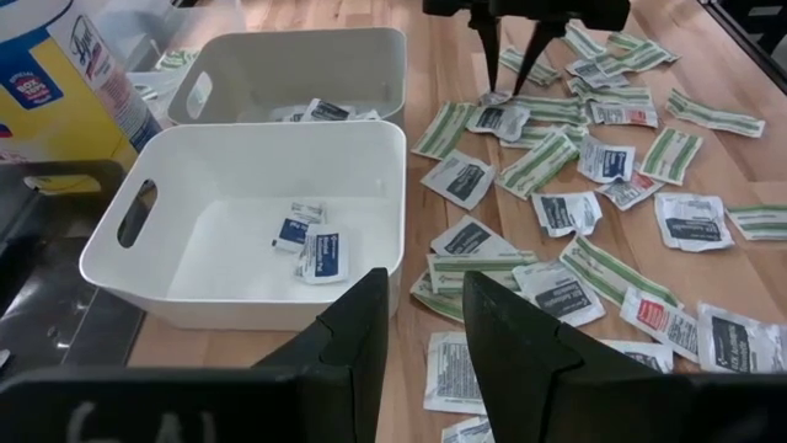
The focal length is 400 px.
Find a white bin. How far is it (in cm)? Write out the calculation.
Position in the image: (203, 272)
Edges: (242, 124), (242, 329)
Size in pixels = 329 - 124 = 205 px
True size ≈ 15.2 cm
Distance = focal length · true size / size in pixels = 400 · 15.2 / 205 = 29.7 cm
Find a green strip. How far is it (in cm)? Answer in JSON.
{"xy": [654, 155], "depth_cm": 36.7}
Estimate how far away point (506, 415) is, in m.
0.08
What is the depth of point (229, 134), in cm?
30.7
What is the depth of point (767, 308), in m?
0.28
